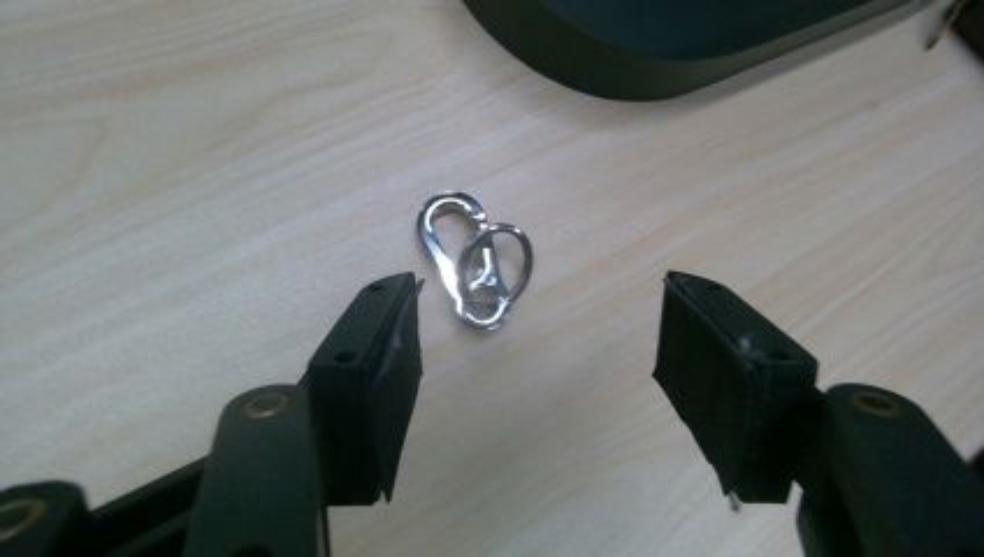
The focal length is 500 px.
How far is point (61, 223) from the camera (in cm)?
14.4
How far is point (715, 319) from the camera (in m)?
0.084
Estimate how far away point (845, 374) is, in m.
0.200
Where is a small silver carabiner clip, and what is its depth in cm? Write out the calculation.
Pixel: (483, 298)
Edges: (453, 192), (509, 312)
Size in pixels = √((509 - 453)² + (312 - 192)²) = 132 px
Real size ≈ 4.5 cm
Depth = focal length · real size / size in pixels = 500 · 4.5 / 132 = 17.0 cm
